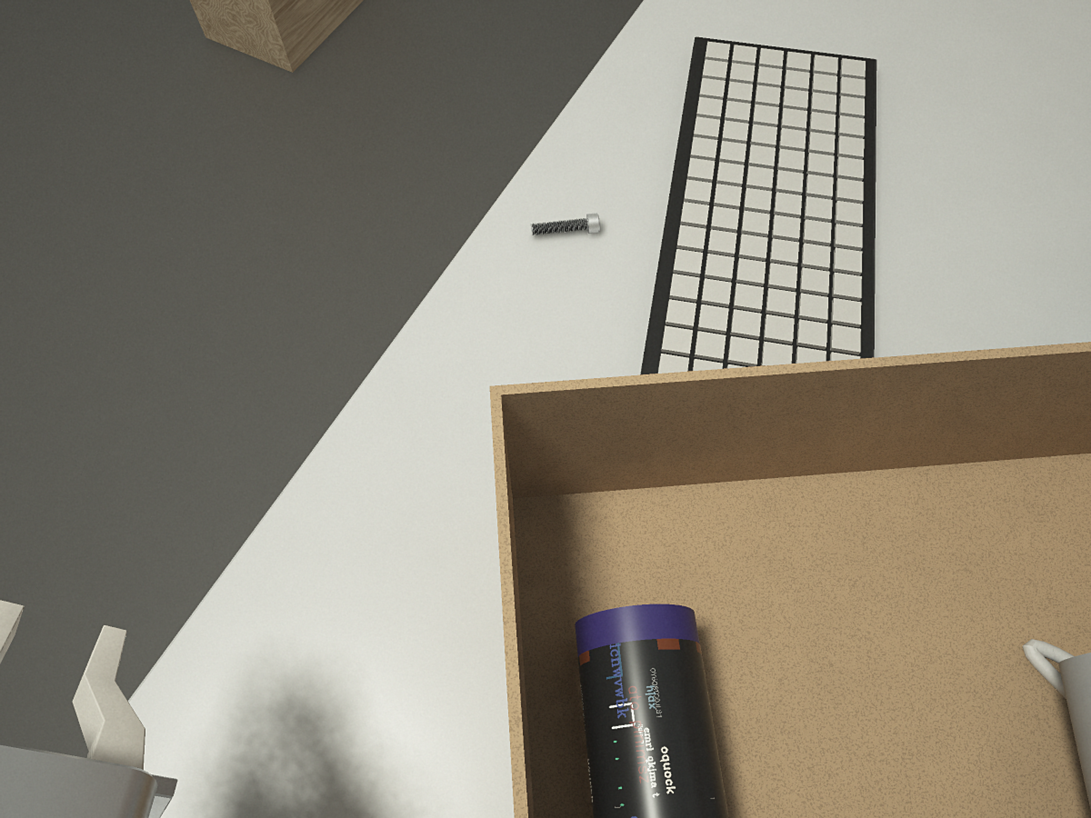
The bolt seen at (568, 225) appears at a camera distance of 20.3 inches.
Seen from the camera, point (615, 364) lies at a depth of 18.8 inches.
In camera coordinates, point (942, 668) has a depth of 15.6 inches.
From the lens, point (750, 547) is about 16.7 inches away.
